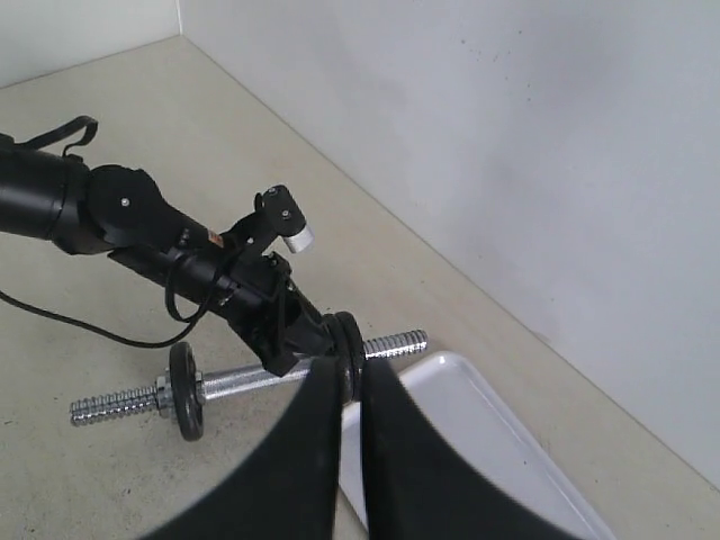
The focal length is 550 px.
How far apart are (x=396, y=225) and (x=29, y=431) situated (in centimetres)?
49.1

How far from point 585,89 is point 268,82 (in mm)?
541

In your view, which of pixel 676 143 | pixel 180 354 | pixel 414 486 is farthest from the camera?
pixel 180 354

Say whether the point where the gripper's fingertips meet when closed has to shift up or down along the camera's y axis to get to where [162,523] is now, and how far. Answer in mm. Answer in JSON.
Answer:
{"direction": "down", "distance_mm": 218}

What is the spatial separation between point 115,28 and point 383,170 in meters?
0.545

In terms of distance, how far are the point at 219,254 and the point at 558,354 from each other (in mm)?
436

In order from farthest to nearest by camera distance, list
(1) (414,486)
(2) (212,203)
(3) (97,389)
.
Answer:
1. (2) (212,203)
2. (3) (97,389)
3. (1) (414,486)

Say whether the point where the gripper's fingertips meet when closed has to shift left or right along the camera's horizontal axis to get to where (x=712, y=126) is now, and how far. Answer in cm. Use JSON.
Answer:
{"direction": "right", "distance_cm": 26.7}

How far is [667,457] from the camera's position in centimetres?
59.7

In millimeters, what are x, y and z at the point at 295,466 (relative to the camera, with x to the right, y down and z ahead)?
(-8, 30, 75)

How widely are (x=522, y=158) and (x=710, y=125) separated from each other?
0.583 feet

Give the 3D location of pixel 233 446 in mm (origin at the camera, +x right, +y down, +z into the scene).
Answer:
(-124, 200, 557)

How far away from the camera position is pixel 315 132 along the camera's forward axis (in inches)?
33.42

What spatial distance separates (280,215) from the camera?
0.468 m

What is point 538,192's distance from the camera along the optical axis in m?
0.576

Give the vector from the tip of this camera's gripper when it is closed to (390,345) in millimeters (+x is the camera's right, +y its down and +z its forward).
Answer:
(36, 75, 475)

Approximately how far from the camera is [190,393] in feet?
1.624

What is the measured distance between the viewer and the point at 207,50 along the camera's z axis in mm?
1000

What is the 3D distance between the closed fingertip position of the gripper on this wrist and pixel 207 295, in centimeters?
33.9

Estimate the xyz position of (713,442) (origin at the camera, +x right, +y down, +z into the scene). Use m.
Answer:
(0.355, 0.196, 0.558)

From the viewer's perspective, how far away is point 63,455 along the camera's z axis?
53.2cm

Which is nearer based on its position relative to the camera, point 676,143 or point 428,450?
point 428,450

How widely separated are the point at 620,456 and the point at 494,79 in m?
0.415

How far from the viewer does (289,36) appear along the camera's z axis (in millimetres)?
783

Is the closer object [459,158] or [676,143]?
[676,143]

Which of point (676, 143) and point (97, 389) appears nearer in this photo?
point (676, 143)

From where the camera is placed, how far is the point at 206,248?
0.433 metres
